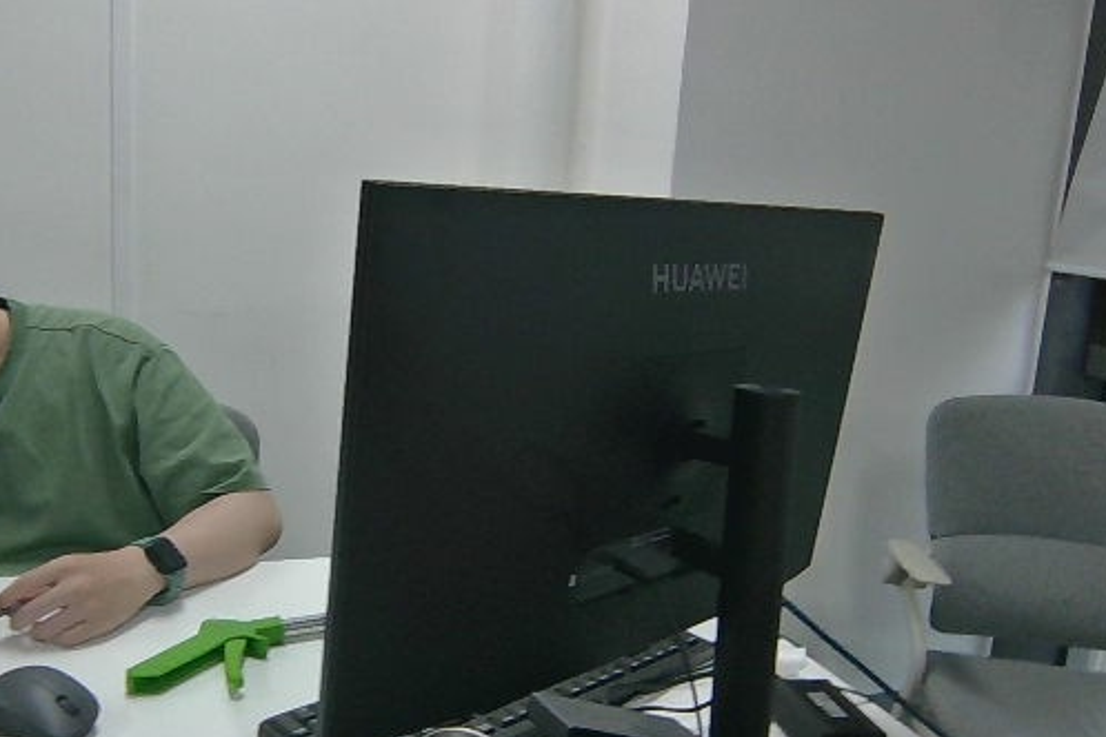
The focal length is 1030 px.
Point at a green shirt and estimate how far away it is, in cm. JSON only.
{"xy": [96, 438], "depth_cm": 121.8}
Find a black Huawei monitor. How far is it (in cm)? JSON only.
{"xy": [556, 345], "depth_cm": 59.3}
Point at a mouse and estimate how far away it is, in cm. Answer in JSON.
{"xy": [36, 704], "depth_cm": 80.7}
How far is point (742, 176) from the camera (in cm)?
189.5
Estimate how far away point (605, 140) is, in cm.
208.7
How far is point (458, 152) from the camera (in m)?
2.434
